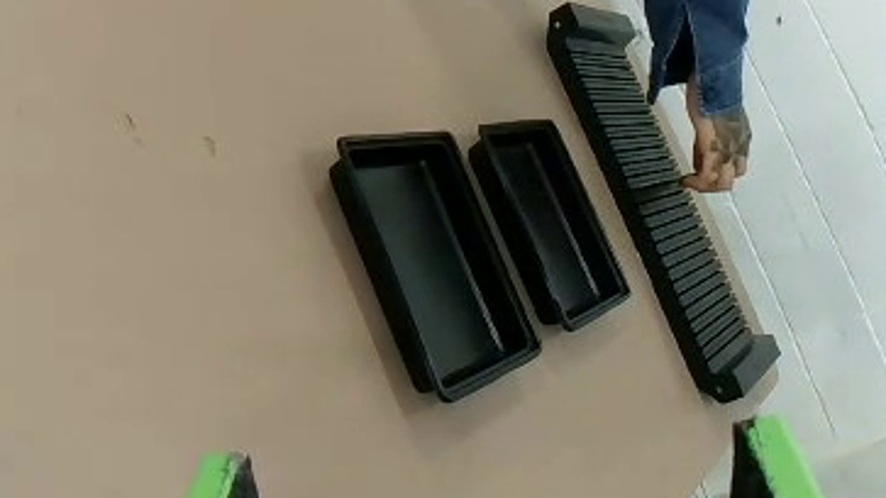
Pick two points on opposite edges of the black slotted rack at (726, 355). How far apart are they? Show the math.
Actual size ≈ 47.0 cm
Opposite edges: (574, 6), (748, 390)
Size in pixels = √((748 - 574)² + (390 - 6)²) = 422 px
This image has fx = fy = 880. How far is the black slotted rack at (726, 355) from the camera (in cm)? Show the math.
Distance = focal length × actual size / size in pixels = 880 × 47.0 / 422 = 98.0 cm
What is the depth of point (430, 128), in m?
0.720
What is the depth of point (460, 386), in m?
0.572
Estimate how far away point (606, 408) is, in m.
0.759
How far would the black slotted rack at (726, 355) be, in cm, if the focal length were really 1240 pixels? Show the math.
Distance = focal length × actual size / size in pixels = 1240 × 47.0 / 422 = 138.1 cm
